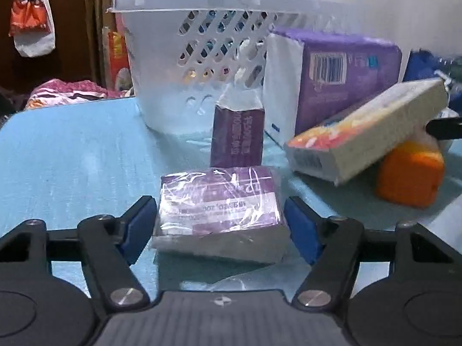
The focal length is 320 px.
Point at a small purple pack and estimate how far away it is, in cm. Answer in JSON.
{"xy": [239, 113], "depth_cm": 18.7}
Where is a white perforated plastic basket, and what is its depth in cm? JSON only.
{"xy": [190, 44], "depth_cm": 25.5}
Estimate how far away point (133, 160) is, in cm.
25.6
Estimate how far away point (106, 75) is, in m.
2.46
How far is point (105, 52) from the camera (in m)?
2.41
